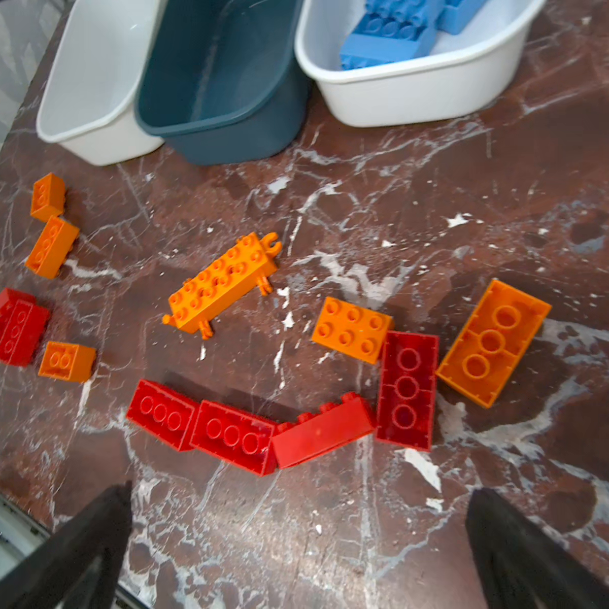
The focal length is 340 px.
[request] In the picture, does the shorter orange brick at x=67, y=360 sit to the left or to the right of the jaws of the gripper?
a) right
b) left
[reply] b)
[request] Will moving the gripper forward by 600 millimeters overshoot the small orange brick at x=58, y=237 at the fingertips?
a) Yes
b) No
[reply] a)
[request] If the robot picked up the shorter orange brick at x=67, y=360, which way would it have to carry it in the image to reach the small orange brick at x=58, y=237, down or up?
a) up
b) down
[reply] a)
[request] Is the small orange brick at x=58, y=237 to be moved right or left in the image to line up with the gripper, which stays still?
a) left
b) right
[reply] b)
